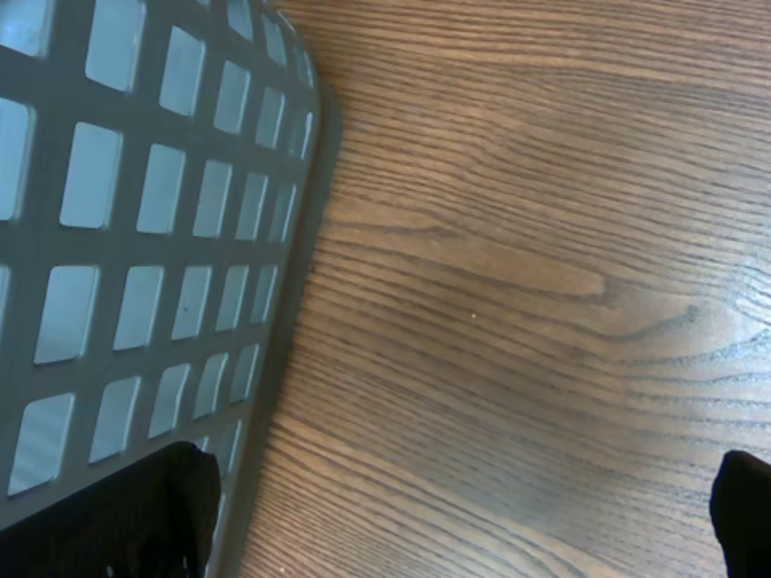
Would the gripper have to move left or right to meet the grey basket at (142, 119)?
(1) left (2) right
(1) left
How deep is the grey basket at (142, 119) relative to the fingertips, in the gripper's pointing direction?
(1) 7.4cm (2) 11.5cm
(1) 7.4cm
